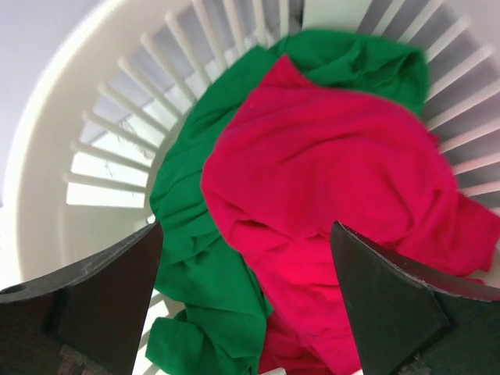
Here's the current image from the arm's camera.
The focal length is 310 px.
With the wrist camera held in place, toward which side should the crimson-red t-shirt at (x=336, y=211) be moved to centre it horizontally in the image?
left
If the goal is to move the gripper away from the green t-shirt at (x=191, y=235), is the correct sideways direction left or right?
right
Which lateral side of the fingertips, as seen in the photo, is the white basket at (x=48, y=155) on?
left
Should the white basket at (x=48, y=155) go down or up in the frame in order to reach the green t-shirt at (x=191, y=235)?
down
